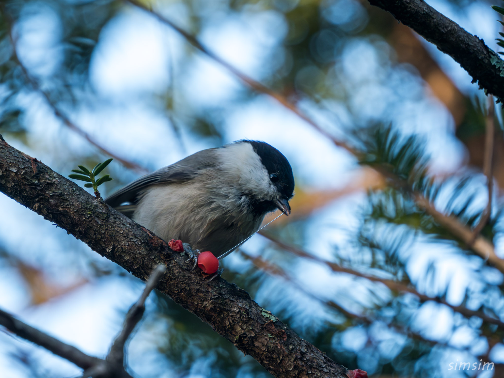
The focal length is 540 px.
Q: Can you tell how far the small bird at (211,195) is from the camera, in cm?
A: 25.8 centimetres or so.
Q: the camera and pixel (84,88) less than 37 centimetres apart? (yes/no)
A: Yes.
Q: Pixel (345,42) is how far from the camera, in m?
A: That's 0.324 metres.
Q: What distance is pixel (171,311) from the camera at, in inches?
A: Estimated at 9.4 inches.
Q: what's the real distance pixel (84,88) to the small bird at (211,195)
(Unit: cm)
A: Close to 9.6 centimetres.
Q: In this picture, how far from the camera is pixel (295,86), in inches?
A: It's 13.1 inches away.
